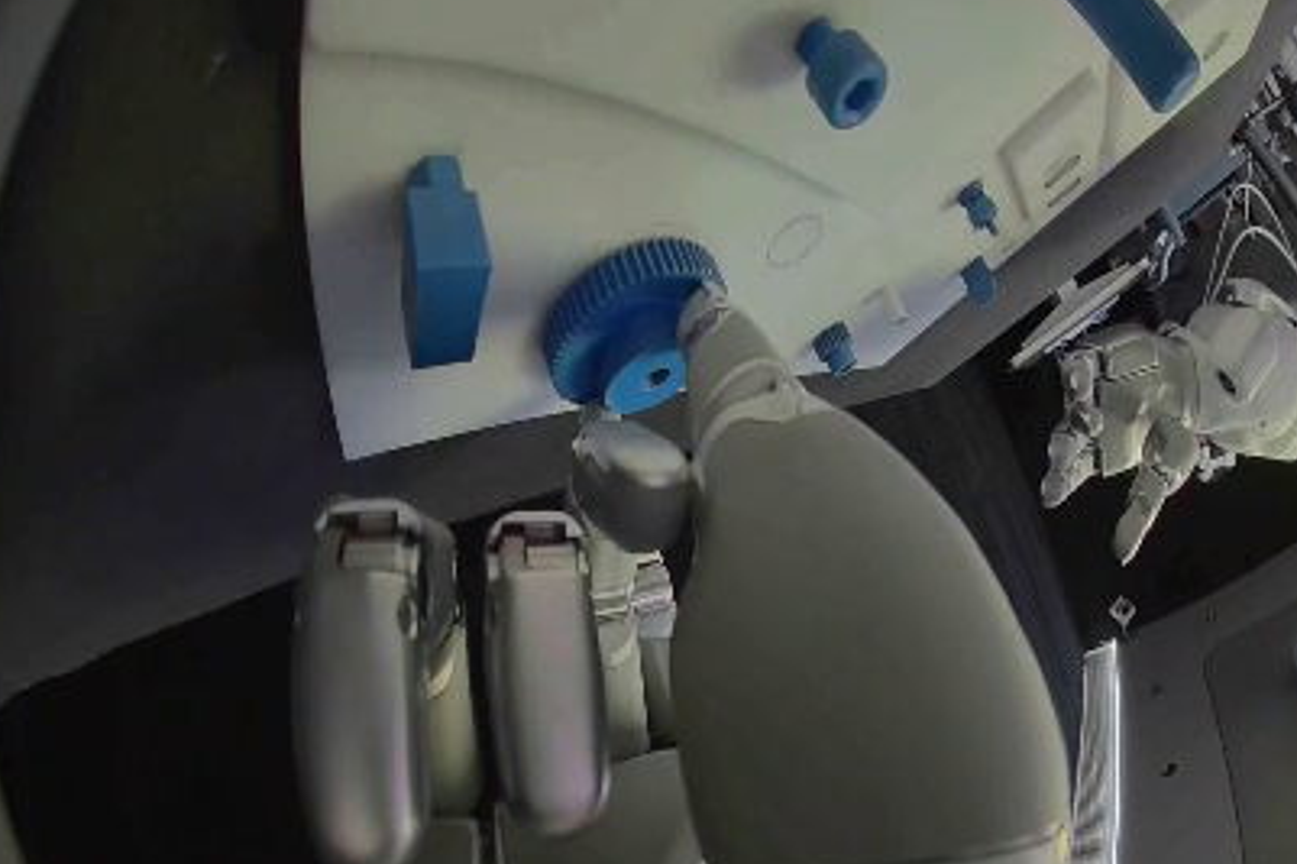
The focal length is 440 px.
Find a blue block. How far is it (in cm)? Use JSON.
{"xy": [444, 254], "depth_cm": 5.7}
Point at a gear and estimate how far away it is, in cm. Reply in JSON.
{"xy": [625, 318], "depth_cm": 11.9}
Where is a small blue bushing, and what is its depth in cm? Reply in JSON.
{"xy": [839, 69], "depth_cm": 6.0}
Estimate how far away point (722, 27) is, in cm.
6.4
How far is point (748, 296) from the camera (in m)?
0.167
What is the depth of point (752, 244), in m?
0.139
